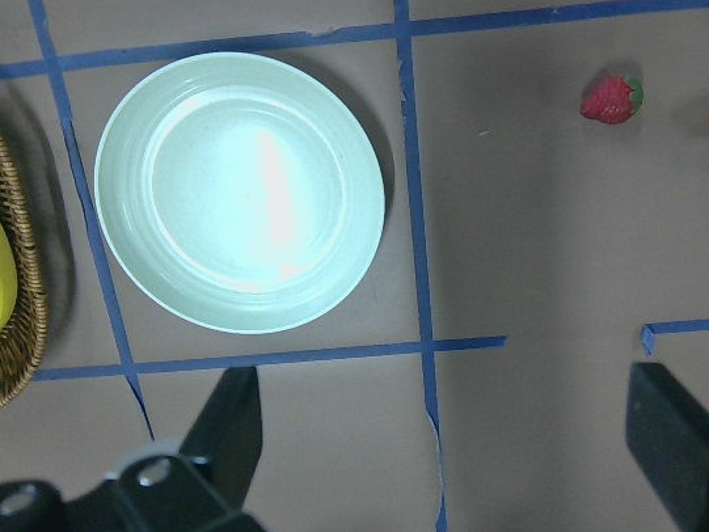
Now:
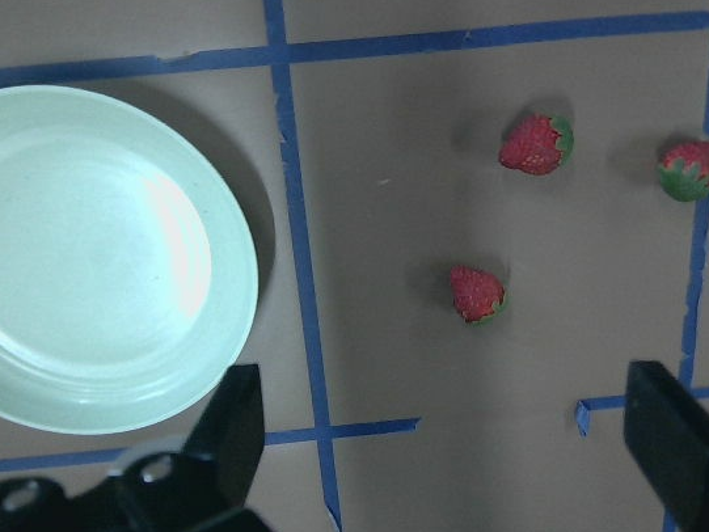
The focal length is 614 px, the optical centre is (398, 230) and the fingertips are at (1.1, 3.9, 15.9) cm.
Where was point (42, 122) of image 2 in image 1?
[220, 83]
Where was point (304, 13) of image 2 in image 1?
out of view
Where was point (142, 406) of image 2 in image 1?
[288, 313]
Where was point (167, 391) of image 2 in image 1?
[307, 301]
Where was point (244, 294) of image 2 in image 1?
[370, 223]
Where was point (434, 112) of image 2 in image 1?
[526, 74]
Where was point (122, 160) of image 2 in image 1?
[279, 113]
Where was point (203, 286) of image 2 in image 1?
[338, 217]
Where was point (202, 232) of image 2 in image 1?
[339, 173]
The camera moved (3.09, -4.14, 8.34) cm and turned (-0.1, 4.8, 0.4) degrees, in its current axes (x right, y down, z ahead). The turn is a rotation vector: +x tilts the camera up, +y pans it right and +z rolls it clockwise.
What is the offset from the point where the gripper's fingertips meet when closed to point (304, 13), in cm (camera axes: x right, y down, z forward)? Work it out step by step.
In image 1: out of view, so can't triangulate
Estimated depth: about 31.1 cm
Right of the camera = (x - centre x) * depth / focal length = (304 - 398) * 31.1 / 614 = -4.8 cm
Down from the camera = (y - centre y) * depth / focal length = (13 - 230) * 31.1 / 614 = -11.0 cm
Offset = (right, down, depth) - fingertips = (-4.8, -11.0, 31.1) - (1.1, 3.9, 15.9) = (-5.9, -14.9, 15.2) cm
Between the fingers? no
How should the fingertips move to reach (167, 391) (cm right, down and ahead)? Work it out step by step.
In image 1: (307, 301)
Lens distortion: small
Corrected for the turn = (307, 301) rotated by (0.1, -4.8, -0.4) degrees = (254, 302)
Shift in y = 302 - 391 = -89 px
Pixels from centre = 302 - 230 = 72 px
Depth = (focal length * move down - pixels from centre * move ahead) / shift = (614 * (-4.14) - 72 * 8.34) / (-89) = (-2541.96 - 600.48) / (-89) = -3142.44 / (-89) = 35.3 cm
Right of the camera = (x - centre x) * depth / focal length = (167 - 398) * 35.3 / 614 = -13.3 cm
Down from the camera = (y - centre y) * depth / focal length = (391 - 230) * 35.3 / 614 = 9.3 cm
Offset = (right, down, depth) - fingertips = (-13.3, 9.3, 35.3) - (1.1, 3.9, 15.9) = (-14.4, 5.4, 19.4) cm
Between the fingers? no
